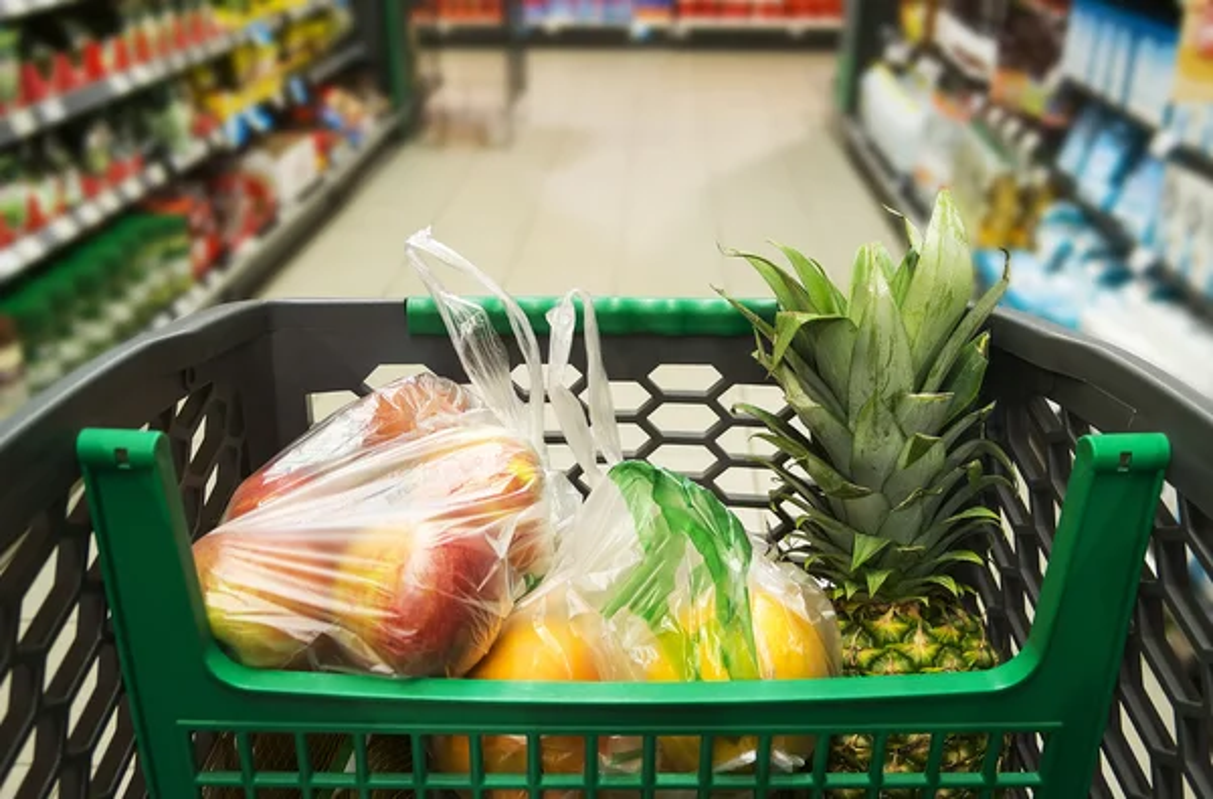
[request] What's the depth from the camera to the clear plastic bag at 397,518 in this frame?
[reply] 952 millimeters
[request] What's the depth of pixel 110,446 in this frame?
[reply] 869 millimeters
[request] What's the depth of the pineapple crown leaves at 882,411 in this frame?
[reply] 1034 millimeters
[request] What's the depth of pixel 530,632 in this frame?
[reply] 989 millimeters
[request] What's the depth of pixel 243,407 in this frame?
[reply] 1113 millimeters
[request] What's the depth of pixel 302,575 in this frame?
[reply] 939 millimeters
